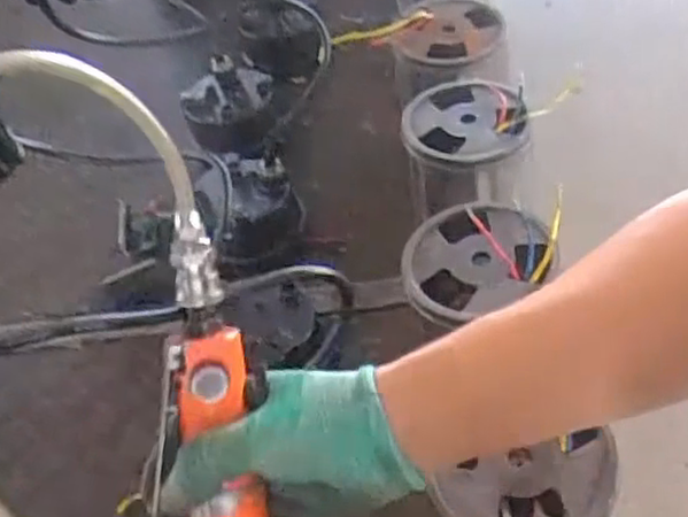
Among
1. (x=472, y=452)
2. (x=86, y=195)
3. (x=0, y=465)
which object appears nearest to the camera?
(x=472, y=452)

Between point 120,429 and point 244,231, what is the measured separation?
0.733 feet

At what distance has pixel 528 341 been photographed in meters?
0.416

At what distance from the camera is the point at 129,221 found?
96.3cm

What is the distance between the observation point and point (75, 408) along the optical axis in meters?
0.819

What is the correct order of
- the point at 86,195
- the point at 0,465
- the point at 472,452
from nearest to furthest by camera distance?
1. the point at 472,452
2. the point at 0,465
3. the point at 86,195

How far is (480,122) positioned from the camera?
2.281 feet

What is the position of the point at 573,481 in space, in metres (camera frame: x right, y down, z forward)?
(0.134, 0.129, 0.446)

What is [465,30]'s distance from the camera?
803 mm

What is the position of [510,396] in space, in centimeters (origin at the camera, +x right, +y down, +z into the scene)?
(9.2, 7.5, 42.4)

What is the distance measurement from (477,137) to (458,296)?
172mm

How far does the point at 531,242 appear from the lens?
0.591 m

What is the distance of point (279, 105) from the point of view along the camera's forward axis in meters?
1.028

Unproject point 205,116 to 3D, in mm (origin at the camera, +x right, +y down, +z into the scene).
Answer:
(-161, -174, 1019)

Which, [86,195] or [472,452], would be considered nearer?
[472,452]

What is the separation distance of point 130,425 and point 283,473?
419mm

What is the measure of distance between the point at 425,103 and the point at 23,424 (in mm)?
480

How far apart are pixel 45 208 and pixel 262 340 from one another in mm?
441

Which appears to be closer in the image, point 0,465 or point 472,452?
point 472,452

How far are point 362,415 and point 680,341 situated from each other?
0.555 feet

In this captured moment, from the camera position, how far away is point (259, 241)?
0.861m

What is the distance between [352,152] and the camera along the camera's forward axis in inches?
39.72
